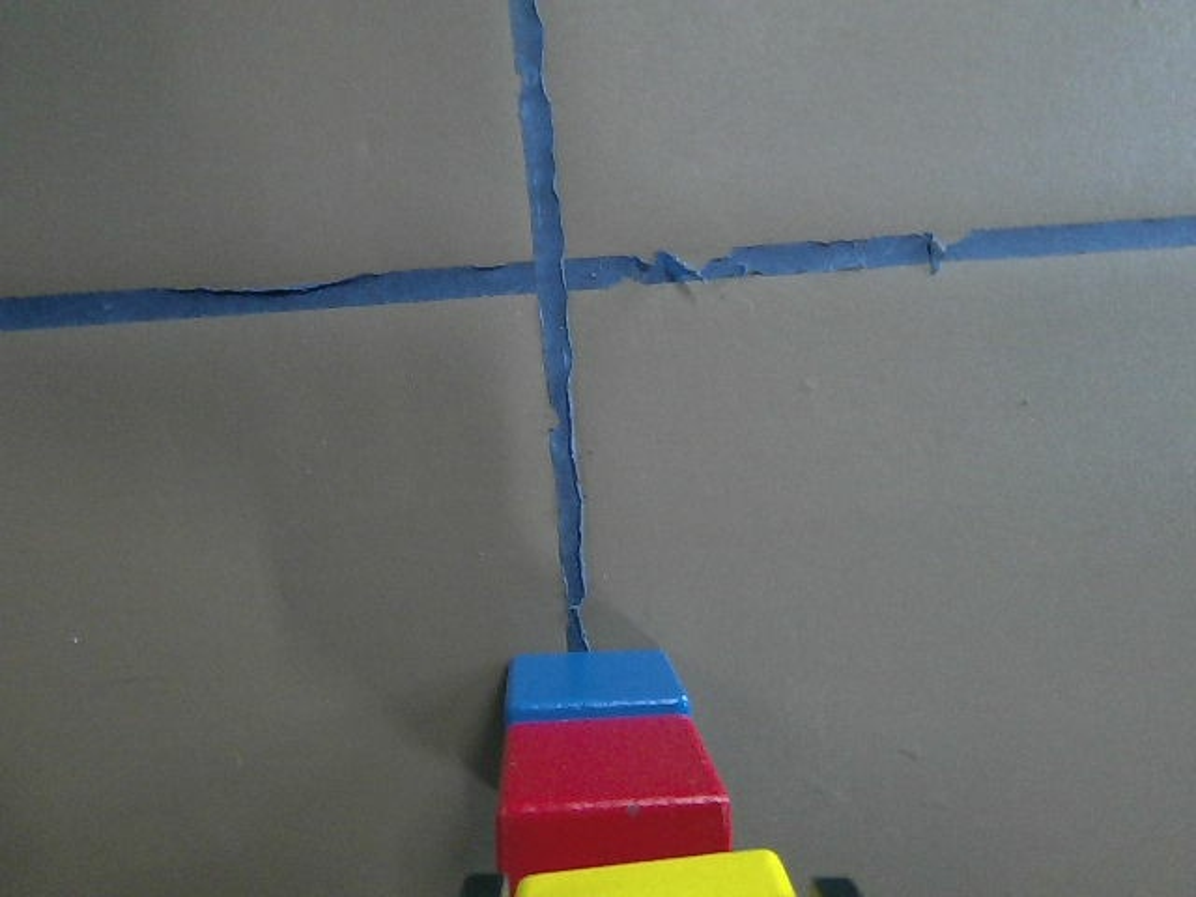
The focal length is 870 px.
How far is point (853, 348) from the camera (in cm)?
28.4
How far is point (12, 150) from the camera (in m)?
0.260
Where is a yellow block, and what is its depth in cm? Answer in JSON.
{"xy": [757, 869], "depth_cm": 16.2}
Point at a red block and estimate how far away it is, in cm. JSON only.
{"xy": [600, 793], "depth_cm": 19.3}
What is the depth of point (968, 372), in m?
0.288
